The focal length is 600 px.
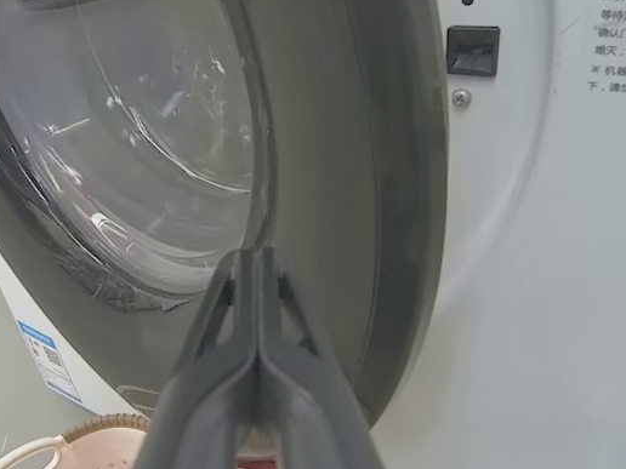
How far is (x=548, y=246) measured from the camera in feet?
0.96

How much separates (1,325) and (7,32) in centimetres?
61.9

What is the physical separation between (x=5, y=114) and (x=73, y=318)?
188 millimetres

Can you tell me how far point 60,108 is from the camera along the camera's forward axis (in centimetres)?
46.5

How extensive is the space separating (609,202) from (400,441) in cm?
22.9

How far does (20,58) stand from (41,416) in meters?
0.49

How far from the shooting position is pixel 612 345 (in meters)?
0.31

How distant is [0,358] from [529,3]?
852 mm

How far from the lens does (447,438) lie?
15.70 inches

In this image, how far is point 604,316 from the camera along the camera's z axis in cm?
30.0

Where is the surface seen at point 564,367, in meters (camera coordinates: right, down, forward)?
(0.128, 0.069, 0.326)

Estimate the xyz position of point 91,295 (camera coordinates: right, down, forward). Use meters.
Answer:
(-0.191, 0.053, 0.494)

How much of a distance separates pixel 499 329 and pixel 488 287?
2.6 centimetres

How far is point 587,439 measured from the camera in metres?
0.34

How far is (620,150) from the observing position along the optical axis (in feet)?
0.84

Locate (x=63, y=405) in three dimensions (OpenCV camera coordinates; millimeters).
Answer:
(-327, 225, 749)

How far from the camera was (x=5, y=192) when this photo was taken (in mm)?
481

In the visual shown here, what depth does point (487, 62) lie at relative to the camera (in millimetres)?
281
